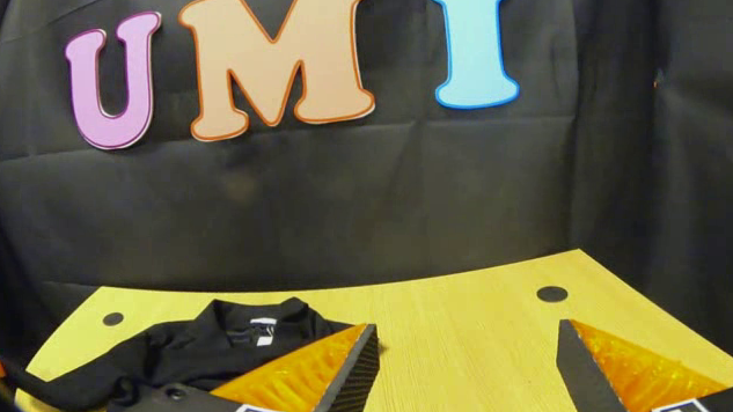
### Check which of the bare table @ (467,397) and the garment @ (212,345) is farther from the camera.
the garment

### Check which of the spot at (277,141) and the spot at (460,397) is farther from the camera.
the spot at (277,141)

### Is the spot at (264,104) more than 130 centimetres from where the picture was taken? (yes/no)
no

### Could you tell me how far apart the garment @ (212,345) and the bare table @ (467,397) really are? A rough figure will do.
roughly 35 centimetres

